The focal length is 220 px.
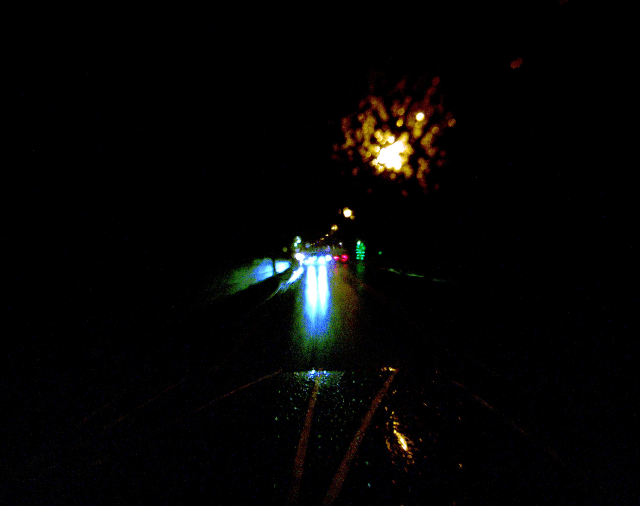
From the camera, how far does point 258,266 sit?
11.5 meters

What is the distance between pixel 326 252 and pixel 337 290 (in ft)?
157

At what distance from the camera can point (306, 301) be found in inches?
315

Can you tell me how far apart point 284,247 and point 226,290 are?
13.4 m

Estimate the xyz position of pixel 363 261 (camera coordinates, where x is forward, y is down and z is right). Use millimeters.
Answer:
(32737, 848, 6209)

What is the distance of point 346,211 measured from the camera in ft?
60.1

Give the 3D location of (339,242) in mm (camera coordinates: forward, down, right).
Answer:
(56240, -3239, 4571)

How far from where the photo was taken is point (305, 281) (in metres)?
13.9

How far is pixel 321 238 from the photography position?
166 feet

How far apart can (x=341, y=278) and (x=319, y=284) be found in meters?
2.63

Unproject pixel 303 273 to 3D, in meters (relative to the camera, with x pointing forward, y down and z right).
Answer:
(18.98, 1.55, -1.50)

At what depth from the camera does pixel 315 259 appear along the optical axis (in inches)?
1182

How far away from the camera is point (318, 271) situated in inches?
1175

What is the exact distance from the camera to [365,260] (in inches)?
1306

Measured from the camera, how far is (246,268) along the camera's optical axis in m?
9.59

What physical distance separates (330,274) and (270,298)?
31.3 ft
